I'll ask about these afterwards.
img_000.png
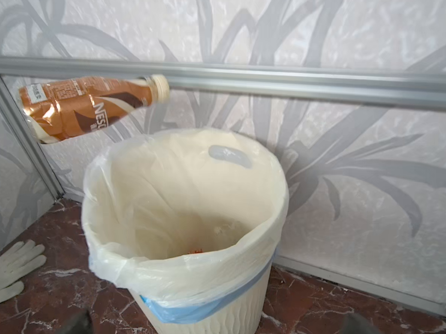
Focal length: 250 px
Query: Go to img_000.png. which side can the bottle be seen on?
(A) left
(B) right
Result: A
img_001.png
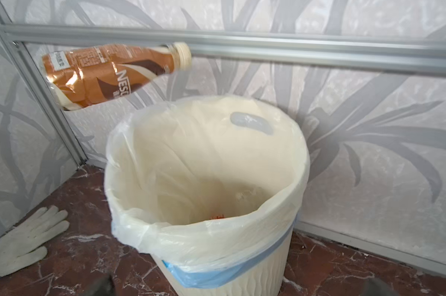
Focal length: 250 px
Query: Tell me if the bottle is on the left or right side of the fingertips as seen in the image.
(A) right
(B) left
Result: B
